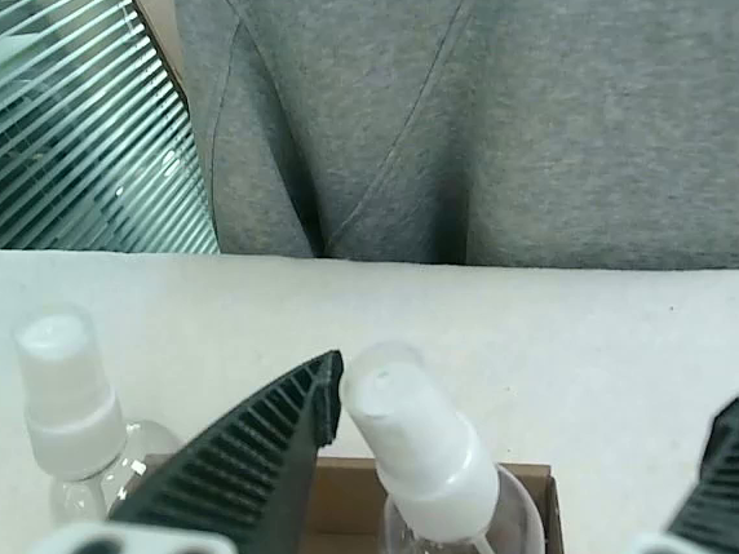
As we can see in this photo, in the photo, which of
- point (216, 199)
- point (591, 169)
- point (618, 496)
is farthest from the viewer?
point (216, 199)

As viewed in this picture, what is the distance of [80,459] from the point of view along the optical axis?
159 millimetres

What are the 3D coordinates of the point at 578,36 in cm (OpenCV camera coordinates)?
(9.8, -11.3, 27.1)

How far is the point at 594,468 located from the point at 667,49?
0.193 metres

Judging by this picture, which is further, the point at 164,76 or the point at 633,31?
the point at 164,76

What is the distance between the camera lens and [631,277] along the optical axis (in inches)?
12.60

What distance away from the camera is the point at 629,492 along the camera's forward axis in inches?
9.32

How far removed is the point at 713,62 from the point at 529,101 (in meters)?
0.084

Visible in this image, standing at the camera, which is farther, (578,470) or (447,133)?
(447,133)

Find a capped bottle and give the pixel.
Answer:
[426,468]

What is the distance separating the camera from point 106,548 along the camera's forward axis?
0.073 metres

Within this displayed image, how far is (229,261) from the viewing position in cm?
40.1

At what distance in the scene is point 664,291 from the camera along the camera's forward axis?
308 millimetres

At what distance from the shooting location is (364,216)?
1.261 ft

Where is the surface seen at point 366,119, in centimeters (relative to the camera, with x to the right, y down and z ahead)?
(-0.2, -9.1, 33.6)

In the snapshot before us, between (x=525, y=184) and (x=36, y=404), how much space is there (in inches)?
10.21

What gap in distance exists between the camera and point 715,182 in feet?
0.995

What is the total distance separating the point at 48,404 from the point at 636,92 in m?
0.277
